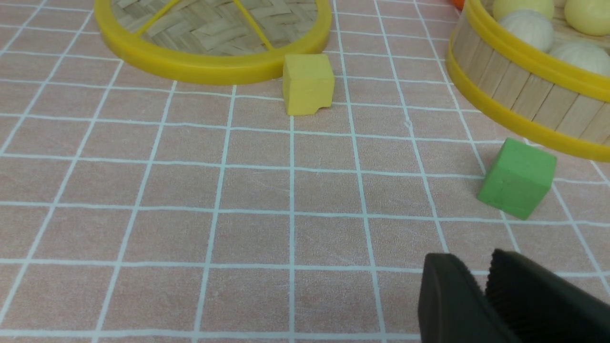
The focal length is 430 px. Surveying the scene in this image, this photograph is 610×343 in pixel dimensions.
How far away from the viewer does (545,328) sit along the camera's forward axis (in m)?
0.091

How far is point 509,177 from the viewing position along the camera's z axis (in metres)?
0.279

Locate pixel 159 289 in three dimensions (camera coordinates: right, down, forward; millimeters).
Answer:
(-79, 60, 231)

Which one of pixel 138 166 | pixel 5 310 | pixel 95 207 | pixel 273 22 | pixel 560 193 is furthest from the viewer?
pixel 273 22

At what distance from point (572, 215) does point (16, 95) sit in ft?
1.352

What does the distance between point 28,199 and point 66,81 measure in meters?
0.121

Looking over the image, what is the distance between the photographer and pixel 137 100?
33.5cm

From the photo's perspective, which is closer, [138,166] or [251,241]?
[251,241]

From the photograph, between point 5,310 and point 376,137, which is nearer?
point 5,310

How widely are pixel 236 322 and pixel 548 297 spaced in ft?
0.541

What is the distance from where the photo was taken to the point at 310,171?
11.92 inches

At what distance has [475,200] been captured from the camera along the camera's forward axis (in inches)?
11.87

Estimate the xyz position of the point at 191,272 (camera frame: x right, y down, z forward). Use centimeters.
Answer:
(-6.5, 5.3, 24.0)

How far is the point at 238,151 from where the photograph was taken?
0.309 metres

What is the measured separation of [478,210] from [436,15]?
0.953ft

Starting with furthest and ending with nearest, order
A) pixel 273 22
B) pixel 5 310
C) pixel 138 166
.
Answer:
pixel 273 22, pixel 138 166, pixel 5 310

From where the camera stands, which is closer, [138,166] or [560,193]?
[138,166]

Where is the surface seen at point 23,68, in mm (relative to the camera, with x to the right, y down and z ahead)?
(-227, -87, 346)

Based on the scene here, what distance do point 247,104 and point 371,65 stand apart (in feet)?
0.435

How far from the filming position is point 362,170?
1.017 ft

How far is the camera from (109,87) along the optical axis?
342 mm

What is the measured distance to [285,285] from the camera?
0.241 m

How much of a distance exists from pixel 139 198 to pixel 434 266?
8.42 inches
